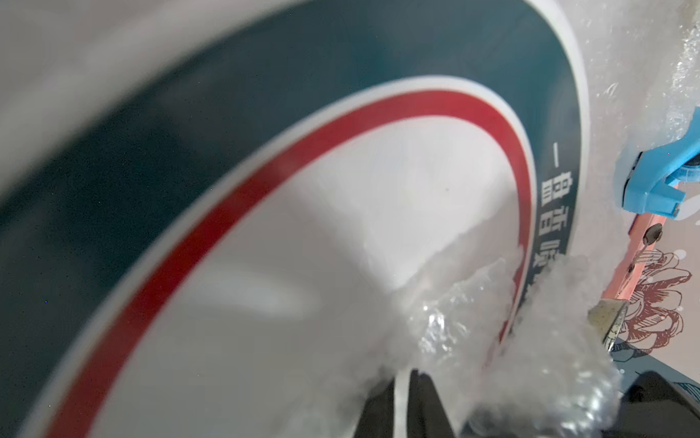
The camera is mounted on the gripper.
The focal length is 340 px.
Question: What's the z-distance of pixel (458,140) from the camera? Report lengths in mm. Roughly is fine. Number only.
Answer: 78

Question: What's the distance to pixel (538,172) from the camera position? Report lengths in mm. Roughly is fine. Number only.
Answer: 110

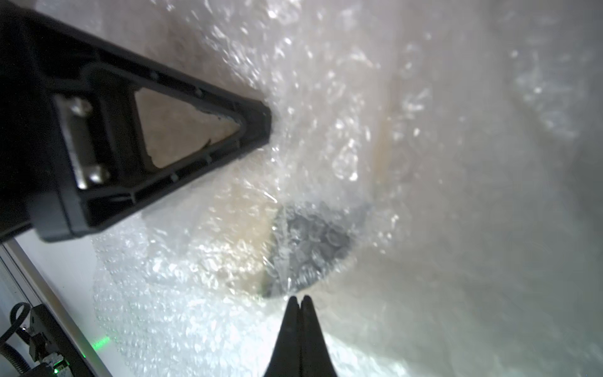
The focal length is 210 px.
Question: What's the z-distance of pixel (509,91) from the camera? Report lengths in mm. Roughly is fine. Number only.
Answer: 74

Question: What's the distance to pixel (415,52) from the camera position? Report lengths in mm. Roughly is fine. Number only.
Answer: 79

